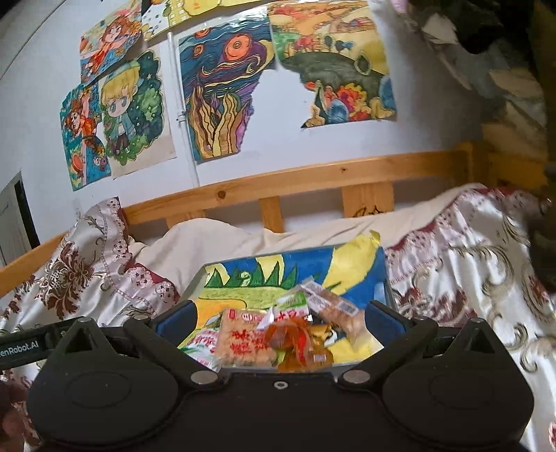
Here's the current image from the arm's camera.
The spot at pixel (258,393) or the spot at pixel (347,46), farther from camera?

That's the spot at pixel (347,46).

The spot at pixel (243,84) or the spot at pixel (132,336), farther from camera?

That's the spot at pixel (243,84).

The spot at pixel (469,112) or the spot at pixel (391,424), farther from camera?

That's the spot at pixel (469,112).

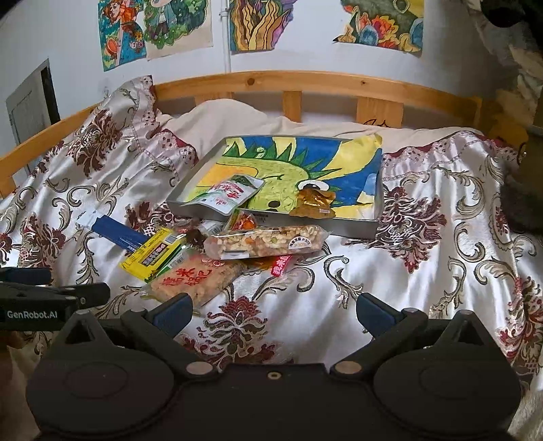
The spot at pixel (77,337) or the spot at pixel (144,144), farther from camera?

That's the spot at pixel (144,144).

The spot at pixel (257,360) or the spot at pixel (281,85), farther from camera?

That's the spot at pixel (281,85).

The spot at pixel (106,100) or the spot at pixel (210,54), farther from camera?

That's the spot at pixel (210,54).

